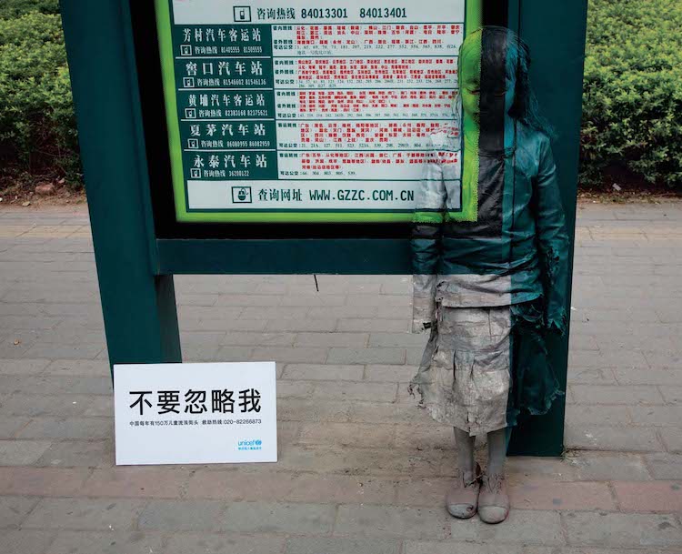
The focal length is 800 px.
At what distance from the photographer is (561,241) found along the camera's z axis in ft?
10.5

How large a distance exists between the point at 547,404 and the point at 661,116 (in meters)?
5.48

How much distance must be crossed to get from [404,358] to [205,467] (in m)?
1.59

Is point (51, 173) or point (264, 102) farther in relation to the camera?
point (51, 173)

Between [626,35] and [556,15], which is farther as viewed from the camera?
[626,35]

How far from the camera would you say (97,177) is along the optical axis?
361 cm

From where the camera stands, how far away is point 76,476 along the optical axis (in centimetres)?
375

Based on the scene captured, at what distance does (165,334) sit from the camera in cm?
393

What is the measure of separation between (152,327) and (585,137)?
5.78 m

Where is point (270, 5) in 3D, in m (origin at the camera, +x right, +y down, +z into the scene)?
(-0.29, -1.13, 3.35)

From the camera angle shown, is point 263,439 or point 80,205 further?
point 80,205

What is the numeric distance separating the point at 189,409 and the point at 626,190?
6.01 metres

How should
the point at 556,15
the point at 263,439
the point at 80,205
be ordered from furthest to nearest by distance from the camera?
the point at 80,205 > the point at 263,439 > the point at 556,15

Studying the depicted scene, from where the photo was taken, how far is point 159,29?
11.2 feet

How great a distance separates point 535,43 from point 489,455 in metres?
1.74

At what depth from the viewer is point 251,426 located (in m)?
3.82

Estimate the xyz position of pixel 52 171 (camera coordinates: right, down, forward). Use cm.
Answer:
(-329, -120, 916)

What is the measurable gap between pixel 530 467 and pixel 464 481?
1.46 feet

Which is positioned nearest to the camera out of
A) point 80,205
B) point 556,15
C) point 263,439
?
point 556,15

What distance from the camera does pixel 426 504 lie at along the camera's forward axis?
347 cm

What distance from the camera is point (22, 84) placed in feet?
29.8

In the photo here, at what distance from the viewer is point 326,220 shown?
3.59m

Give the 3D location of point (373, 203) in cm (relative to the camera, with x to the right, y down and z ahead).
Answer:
(14, -32, 354)
